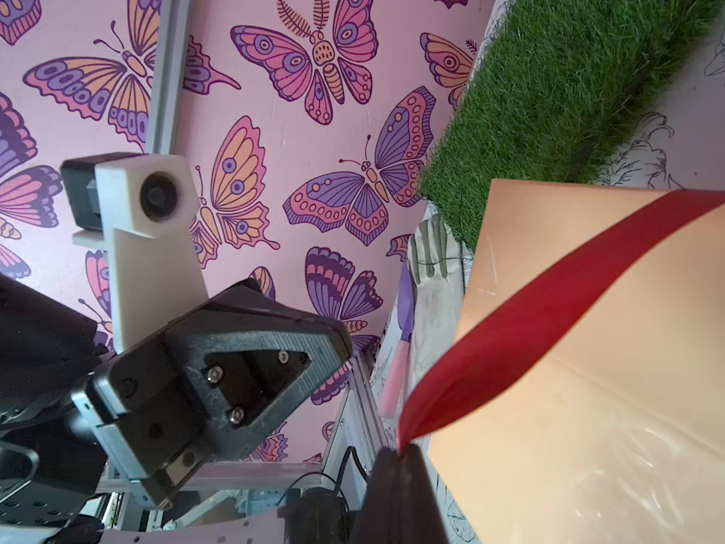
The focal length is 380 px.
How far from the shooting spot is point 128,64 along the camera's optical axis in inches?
20.62

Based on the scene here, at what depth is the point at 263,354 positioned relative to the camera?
185mm

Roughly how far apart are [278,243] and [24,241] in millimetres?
350

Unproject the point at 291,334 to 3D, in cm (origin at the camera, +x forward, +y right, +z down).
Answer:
(16.3, -2.9, 2.3)

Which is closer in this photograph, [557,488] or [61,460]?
[557,488]

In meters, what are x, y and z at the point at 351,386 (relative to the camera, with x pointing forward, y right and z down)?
(0.791, -0.020, 0.211)

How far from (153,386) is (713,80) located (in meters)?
0.355

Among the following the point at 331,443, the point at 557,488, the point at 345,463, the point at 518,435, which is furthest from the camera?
the point at 331,443

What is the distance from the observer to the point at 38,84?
1.705 ft

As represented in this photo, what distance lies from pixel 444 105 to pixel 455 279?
308mm

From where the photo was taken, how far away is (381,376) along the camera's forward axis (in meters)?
0.664

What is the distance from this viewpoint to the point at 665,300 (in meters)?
0.112

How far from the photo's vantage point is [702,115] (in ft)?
0.748

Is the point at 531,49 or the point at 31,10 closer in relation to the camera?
the point at 531,49

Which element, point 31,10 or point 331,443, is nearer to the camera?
point 31,10

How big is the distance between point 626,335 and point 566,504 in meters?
0.063

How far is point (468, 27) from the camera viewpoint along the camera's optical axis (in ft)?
1.901

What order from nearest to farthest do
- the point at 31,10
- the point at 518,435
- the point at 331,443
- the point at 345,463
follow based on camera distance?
the point at 518,435 → the point at 31,10 → the point at 345,463 → the point at 331,443

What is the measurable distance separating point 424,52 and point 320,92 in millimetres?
174

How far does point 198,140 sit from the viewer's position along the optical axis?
1.892ft

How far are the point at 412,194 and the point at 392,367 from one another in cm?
28.3

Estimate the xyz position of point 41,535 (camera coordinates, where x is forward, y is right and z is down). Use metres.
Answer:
(0.266, -0.197, 0.151)

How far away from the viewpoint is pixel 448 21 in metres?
0.570
